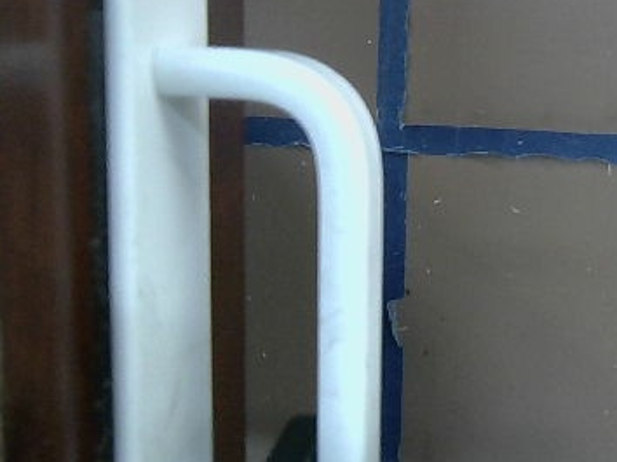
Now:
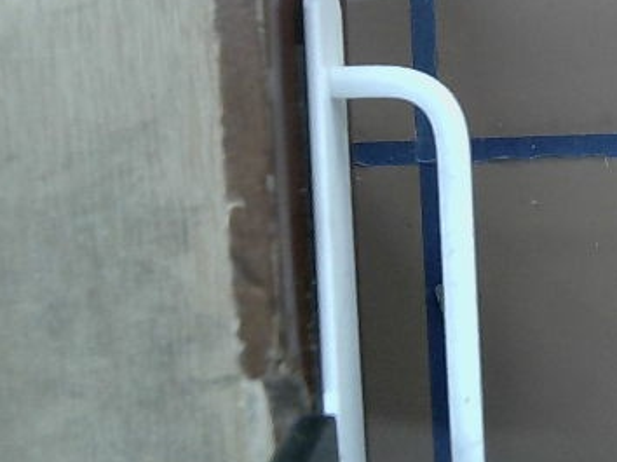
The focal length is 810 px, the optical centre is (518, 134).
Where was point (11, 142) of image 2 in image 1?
out of view
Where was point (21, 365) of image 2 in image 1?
out of view
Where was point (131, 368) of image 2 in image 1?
out of view
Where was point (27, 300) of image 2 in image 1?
out of view
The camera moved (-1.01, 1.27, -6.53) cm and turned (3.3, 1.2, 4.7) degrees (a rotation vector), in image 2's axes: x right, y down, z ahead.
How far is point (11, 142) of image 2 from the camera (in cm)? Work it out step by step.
Match in image 1: out of view, so can't triangulate
Depth ~ 21.7 cm
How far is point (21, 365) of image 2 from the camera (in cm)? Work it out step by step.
Match in image 1: out of view, so can't triangulate
Depth ~ 22.0 cm
